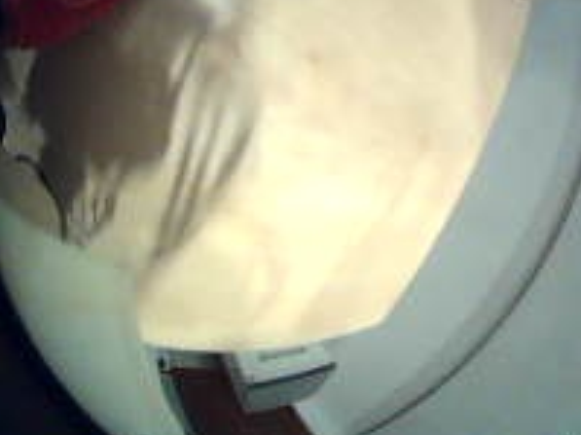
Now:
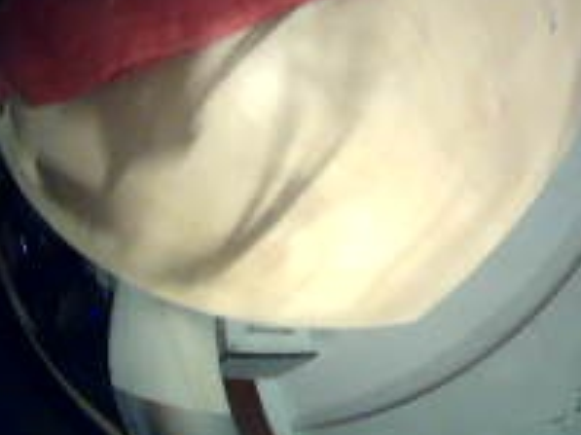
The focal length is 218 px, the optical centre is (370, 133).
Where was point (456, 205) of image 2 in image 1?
[309, 203]
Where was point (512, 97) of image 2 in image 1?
[323, 45]
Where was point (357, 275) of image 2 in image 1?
[224, 298]
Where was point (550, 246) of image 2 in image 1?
[531, 198]
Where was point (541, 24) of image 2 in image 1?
out of view
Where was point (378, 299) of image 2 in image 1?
[286, 317]
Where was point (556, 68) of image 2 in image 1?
out of view
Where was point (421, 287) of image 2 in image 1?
[346, 294]
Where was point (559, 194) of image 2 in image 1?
[526, 141]
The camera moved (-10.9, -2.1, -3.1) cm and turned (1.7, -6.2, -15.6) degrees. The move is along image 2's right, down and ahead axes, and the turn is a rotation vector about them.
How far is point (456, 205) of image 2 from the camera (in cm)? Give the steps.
Match in image 1: (309, 203)
Lens distortion: too large to triangulate
Estimated depth ≈ 17.1 cm
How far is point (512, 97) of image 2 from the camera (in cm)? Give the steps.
Match in image 1: (323, 45)
Lens distortion: too large to triangulate
Estimated depth ≈ 14.9 cm
